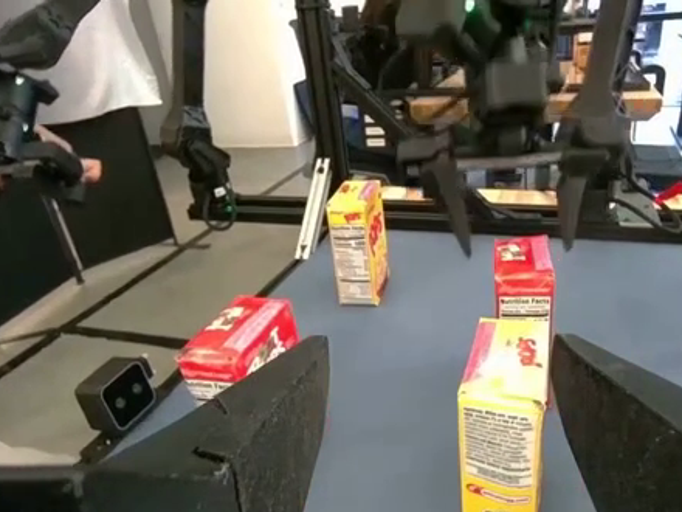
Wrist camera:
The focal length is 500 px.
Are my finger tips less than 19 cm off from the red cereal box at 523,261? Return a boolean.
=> False
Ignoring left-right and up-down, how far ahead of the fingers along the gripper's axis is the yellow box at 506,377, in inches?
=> 4.8
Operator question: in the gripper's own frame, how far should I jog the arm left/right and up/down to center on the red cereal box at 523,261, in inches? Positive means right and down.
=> 2.9, 2.5
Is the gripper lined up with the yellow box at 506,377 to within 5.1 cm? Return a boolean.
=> False
